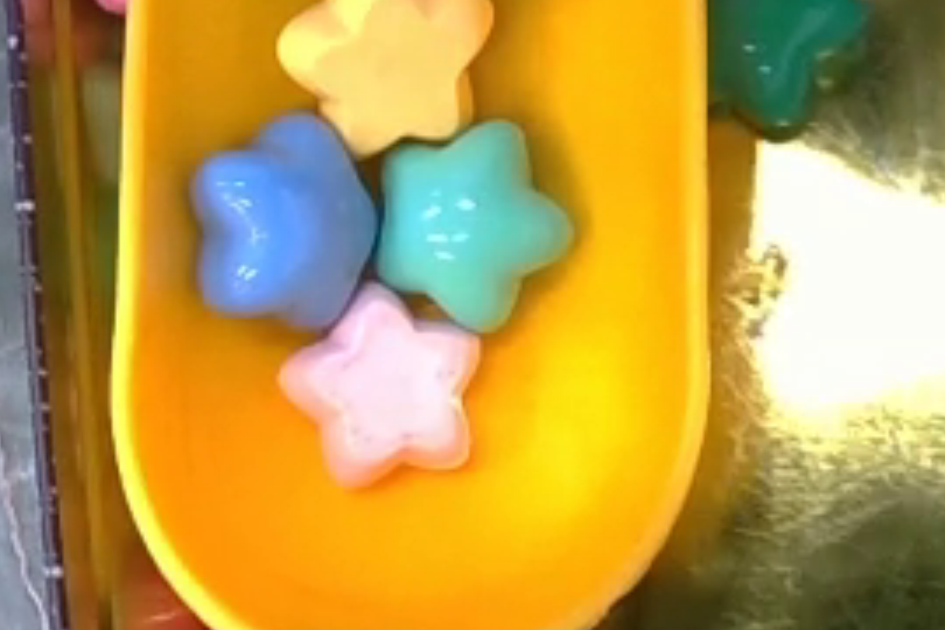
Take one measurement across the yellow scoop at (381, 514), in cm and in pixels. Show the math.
Physical size ≈ 5.1 cm
Edges: (138, 514), (673, 514)
Size in pixels = 673 − 138 = 535 px
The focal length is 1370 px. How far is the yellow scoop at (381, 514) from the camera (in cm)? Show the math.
Distance = focal length × physical size / size in pixels = 1370 × 5.1 / 535 = 13.1 cm
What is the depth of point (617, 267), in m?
0.142
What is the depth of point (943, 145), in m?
0.177
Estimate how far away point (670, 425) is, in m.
0.132
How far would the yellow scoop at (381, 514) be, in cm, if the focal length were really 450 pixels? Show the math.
Distance = focal length × physical size / size in pixels = 450 × 5.1 / 535 = 4.3 cm
